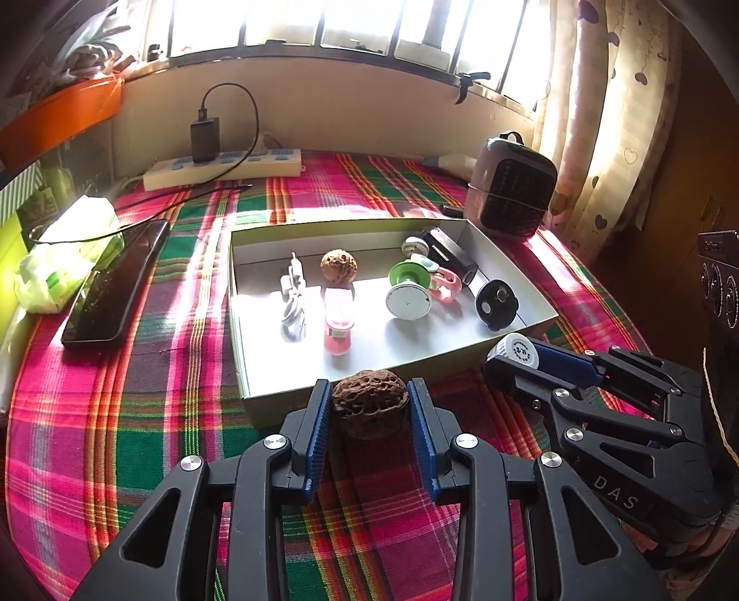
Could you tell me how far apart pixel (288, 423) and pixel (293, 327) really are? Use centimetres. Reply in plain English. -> Between pixel (288, 423) and pixel (293, 327), the distance is 11.0 centimetres.
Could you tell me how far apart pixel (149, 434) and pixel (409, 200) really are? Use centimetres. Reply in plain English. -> Between pixel (149, 434) and pixel (409, 200), the distance is 40.1 centimetres.
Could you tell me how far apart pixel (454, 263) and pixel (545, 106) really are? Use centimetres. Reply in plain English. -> Between pixel (454, 263) and pixel (545, 106), the distance is 51.2 centimetres.
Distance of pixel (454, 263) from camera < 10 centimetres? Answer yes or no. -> no
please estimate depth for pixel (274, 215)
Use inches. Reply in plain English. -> The distance from the camera to pixel (274, 215) is 11.4 inches.
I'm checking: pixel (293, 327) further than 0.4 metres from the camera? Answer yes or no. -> no
